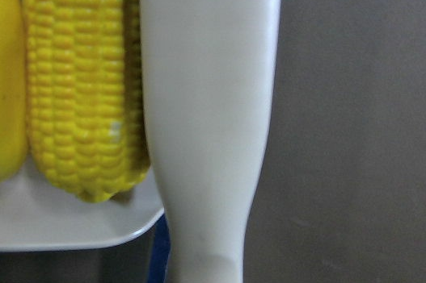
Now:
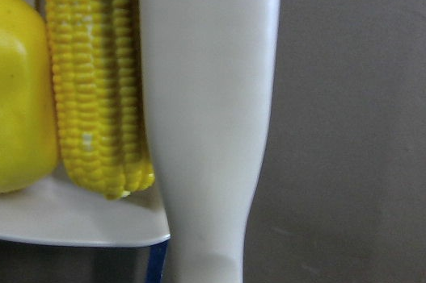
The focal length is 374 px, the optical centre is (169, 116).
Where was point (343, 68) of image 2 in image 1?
[377, 37]
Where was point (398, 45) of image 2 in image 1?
out of view
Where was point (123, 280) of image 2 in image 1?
[118, 277]
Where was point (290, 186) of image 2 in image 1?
[310, 174]
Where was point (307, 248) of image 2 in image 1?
[326, 244]
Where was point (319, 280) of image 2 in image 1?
[338, 279]
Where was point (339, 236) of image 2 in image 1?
[363, 231]
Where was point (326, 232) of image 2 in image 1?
[347, 226]
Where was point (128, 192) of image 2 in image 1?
moved
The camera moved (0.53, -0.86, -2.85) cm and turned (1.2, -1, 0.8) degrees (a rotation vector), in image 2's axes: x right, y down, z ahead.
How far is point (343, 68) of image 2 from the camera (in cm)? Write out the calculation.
Match in image 1: (377, 37)
Lens distortion: small
With the camera's turn undone = (377, 37) rotated by (-1.2, 1, -0.8) degrees = (384, 41)
Disparity in x = 384 − 343 = 41 px
Pixels from centre = 384 − 169 = 215 px
Depth = (focal length × move right − pixels from centre × move ahead) ÷ disparity = (374 × 0.53 − 215 × (-2.85)) ÷ 41 = (198.22 − (-612.75)) ÷ 41 = 810.97 ÷ 41 = 19.8 cm
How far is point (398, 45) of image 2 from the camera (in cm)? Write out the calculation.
Match in image 1: out of view, so can't triangulate
Depth ≈ 20.0 cm
